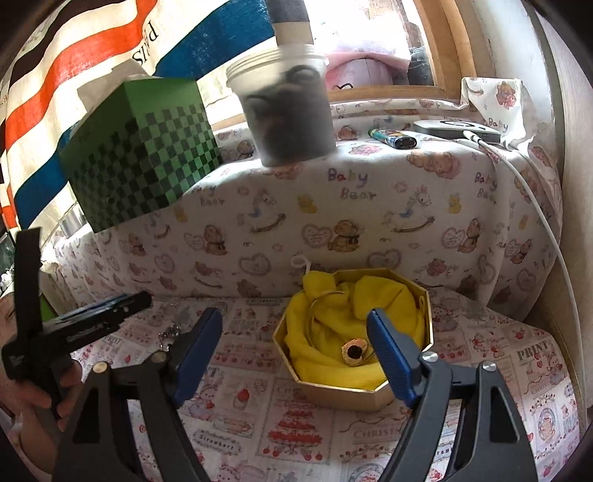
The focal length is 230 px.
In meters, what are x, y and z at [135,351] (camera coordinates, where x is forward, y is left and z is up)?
(0.217, 0.206, -0.130)

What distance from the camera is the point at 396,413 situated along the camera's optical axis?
0.388 ft

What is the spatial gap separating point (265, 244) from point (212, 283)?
0.333 ft

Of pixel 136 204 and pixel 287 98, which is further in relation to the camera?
pixel 136 204

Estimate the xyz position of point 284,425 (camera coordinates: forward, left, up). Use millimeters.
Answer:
(134, 8, -132)

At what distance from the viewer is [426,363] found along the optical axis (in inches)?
2.57

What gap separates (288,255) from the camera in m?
0.223

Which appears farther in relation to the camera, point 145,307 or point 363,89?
point 363,89

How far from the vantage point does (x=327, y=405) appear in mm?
136

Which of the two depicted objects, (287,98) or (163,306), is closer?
(287,98)

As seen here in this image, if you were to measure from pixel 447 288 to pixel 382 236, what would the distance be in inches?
4.26

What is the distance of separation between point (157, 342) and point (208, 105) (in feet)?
1.018

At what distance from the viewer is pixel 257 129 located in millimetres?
179

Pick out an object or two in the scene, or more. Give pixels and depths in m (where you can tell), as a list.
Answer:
- lighter [392, 138]: 0.167 m
- dark stone [353, 350]: 0.161 m
- octagonal gold box [344, 393]: 0.114 m
- green checkered box [141, 156]: 0.155 m
- thin bangle [326, 307]
- plastic tub [289, 111]: 0.162 m

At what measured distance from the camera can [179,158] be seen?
0.649 feet

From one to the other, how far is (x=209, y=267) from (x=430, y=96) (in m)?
0.371

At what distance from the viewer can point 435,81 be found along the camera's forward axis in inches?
8.62

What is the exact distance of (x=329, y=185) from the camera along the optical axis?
171 millimetres
